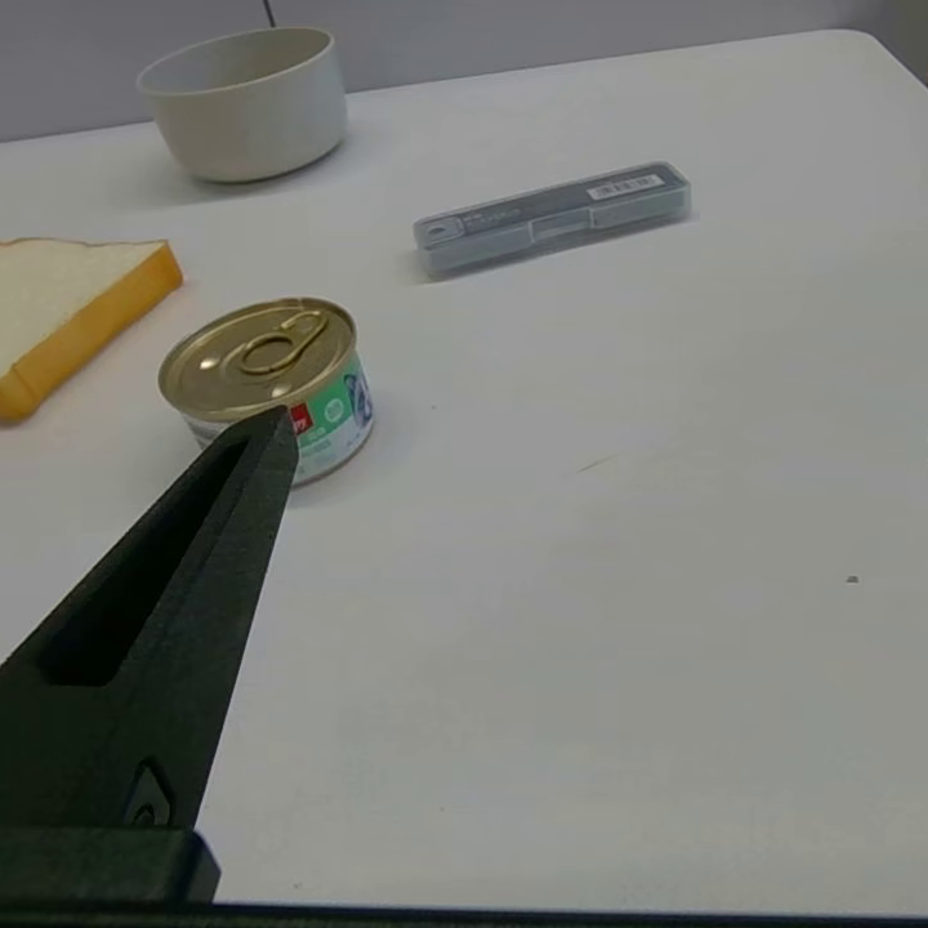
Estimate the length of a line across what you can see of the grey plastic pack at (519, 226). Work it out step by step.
Physical span ~ 12.5 cm
Opposite edges: (420, 250), (689, 185)
Apparent span = sqrt((689 - 420)**2 + (250 - 185)**2) = 277 px
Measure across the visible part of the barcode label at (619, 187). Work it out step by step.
Physical span ~ 3.6 cm
Opposite edges: (587, 195), (661, 178)
Apparent span = sqrt((661 - 587)**2 + (195 - 178)**2) = 76 px
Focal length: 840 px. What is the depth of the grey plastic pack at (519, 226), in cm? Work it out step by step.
Depth = focal length * physical span / apparent span = 840 * 12.5 / 277 = 37.9 cm
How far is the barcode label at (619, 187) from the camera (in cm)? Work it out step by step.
Depth = focal length * physical span / apparent span = 840 * 3.6 / 76 = 39.8 cm
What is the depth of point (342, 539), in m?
0.264
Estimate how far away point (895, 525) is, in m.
0.240
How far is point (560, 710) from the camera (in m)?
0.210
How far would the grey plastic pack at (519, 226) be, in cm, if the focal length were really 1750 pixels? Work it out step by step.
Depth = focal length * physical span / apparent span = 1750 * 12.5 / 277 = 79.0 cm
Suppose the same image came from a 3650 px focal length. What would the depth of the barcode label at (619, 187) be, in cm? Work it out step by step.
Depth = focal length * physical span / apparent span = 3650 * 3.6 / 76 = 172.9 cm
